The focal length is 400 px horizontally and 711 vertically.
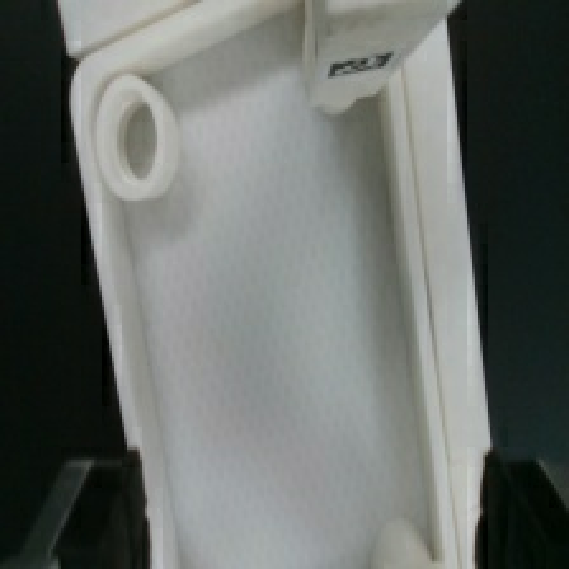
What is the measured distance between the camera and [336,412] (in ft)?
0.733

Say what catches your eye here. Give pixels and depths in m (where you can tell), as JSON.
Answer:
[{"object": "tagged leg", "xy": [356, 64]}, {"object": "round socket", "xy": [133, 133], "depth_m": 0.214}]

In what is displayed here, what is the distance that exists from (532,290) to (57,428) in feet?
0.875

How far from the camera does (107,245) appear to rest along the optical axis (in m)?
0.196

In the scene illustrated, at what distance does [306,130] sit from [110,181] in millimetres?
98

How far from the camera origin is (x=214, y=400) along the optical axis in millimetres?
224

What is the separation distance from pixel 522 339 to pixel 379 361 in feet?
0.253

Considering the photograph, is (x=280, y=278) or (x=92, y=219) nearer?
(x=92, y=219)

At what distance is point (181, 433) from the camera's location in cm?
22.6

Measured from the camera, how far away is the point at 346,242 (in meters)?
0.217

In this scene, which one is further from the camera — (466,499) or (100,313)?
(100,313)

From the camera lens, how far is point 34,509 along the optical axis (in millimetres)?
232

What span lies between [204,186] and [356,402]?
107 millimetres

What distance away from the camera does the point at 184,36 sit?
190 millimetres

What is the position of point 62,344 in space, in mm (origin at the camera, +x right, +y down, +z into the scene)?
(-127, 20, 225)

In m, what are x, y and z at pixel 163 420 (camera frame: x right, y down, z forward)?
(-0.070, 0.044, 0.225)

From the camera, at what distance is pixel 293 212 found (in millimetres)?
216

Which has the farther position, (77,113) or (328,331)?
(328,331)
